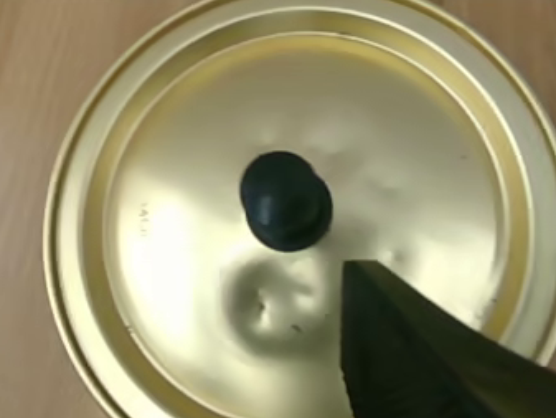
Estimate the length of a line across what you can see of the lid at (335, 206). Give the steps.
Physical size ~ 16.6 cm
Opposite edges: (96, 397), (509, 68)
Apparent size = sqrt((509 - 96)**2 + (397 - 68)**2) = 528 px
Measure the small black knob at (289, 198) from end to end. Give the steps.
Physical size ~ 2.5 cm
Opposite edges: (246, 212), (327, 188)
Apparent size = sqrt((327 - 246)**2 + (212 - 188)**2) = 84 px
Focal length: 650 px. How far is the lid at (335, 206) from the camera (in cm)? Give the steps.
Distance from the camera = focal length * physical size / apparent size = 650 * 16.6 / 528 = 20.4 cm
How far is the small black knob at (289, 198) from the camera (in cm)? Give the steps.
Distance from the camera = focal length * physical size / apparent size = 650 * 2.5 / 84 = 19.3 cm
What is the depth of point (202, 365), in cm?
19.9
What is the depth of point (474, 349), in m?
0.076
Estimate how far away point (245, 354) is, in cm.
19.6
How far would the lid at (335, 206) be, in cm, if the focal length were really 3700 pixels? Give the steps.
Distance from the camera = focal length * physical size / apparent size = 3700 * 16.6 / 528 = 116.3 cm
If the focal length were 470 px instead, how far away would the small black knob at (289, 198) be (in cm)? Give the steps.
Distance from the camera = focal length * physical size / apparent size = 470 * 2.5 / 84 = 14.0 cm
